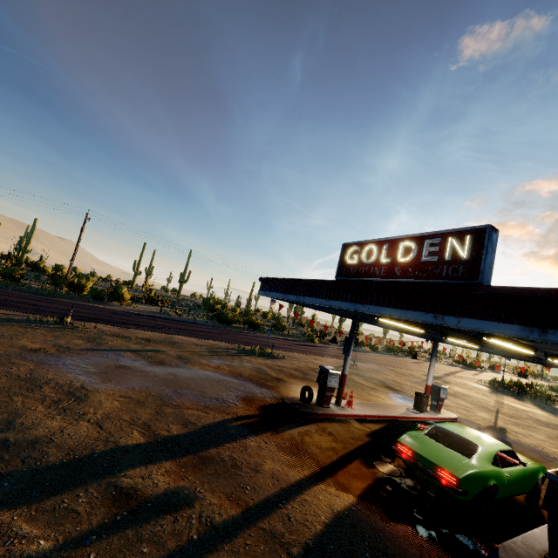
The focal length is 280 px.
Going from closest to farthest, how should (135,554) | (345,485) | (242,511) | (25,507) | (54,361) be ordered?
(135,554) → (25,507) → (242,511) → (345,485) → (54,361)

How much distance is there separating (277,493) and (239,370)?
29.6 feet

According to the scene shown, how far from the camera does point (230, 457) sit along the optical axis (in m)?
6.42

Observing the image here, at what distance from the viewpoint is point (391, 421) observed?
12242 mm

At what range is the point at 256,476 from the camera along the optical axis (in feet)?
19.6

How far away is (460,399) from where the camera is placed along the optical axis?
21.5 m

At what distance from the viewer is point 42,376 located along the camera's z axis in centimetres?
832

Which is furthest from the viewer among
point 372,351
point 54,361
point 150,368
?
point 372,351

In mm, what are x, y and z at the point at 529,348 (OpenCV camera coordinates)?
(7524, 2081, 8375)

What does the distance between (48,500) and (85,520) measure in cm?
73

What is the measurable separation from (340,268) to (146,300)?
3211cm

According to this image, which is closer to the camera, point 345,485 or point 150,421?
point 345,485

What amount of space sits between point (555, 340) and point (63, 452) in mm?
8496

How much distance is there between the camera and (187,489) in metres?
5.09

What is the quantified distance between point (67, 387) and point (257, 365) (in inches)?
377

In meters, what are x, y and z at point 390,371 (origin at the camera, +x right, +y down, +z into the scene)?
(10.44, 8.72, 26.20)

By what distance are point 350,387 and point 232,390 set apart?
27.8ft

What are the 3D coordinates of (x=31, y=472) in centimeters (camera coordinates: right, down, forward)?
(-412, 322, 465)

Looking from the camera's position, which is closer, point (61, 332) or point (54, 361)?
point (54, 361)

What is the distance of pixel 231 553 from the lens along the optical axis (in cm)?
407

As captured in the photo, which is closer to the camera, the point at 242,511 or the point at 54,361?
the point at 242,511

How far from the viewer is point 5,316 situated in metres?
13.5

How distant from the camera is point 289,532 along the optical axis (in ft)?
15.3
